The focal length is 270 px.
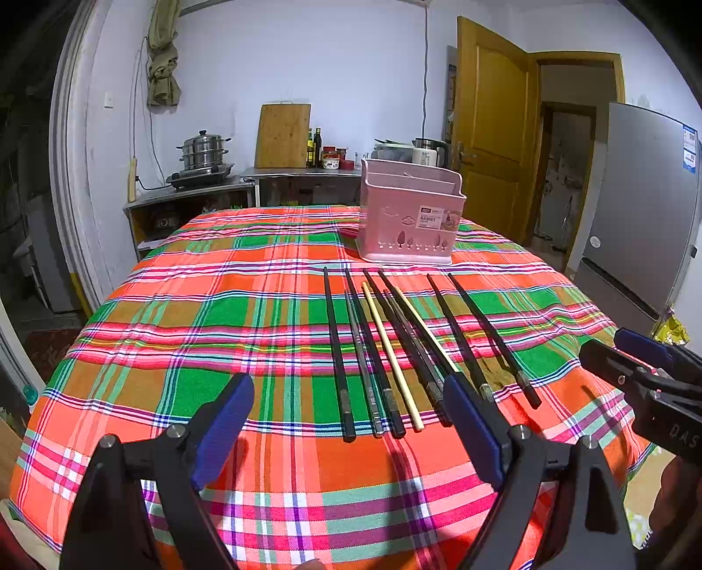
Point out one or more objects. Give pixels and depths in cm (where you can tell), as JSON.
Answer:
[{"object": "steamer pot", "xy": [204, 151], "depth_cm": 110.4}, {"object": "pink utensil basket", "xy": [410, 213], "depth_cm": 34.7}, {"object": "plaid tablecloth", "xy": [197, 342], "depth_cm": 21.6}, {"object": "counter", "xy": [197, 193], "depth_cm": 106.7}, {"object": "cutting board", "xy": [282, 135], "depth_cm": 140.2}, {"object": "fridge", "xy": [645, 210]}]

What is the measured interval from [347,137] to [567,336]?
1.725 m

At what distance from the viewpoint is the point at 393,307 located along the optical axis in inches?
11.19

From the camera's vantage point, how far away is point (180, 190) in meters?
1.092

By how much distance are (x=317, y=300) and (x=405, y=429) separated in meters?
0.167

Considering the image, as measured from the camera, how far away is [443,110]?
1.521 metres

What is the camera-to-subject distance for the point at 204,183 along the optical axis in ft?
3.667

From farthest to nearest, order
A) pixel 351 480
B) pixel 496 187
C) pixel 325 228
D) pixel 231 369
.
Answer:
pixel 496 187
pixel 325 228
pixel 231 369
pixel 351 480

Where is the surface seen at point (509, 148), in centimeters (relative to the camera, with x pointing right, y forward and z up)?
(113.5, 141.3, 107.1)

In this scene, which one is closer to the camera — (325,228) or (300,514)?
(300,514)

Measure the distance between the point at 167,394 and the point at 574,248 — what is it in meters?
3.388

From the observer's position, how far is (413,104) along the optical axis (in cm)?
147.1

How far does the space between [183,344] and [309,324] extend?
0.123 metres

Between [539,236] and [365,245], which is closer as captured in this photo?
[365,245]

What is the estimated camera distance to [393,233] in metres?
0.364

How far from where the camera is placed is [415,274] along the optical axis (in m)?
0.353

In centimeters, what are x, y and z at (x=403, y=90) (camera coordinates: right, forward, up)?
(38.7, 140.5, 144.1)

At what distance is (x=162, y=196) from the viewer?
41.07 inches
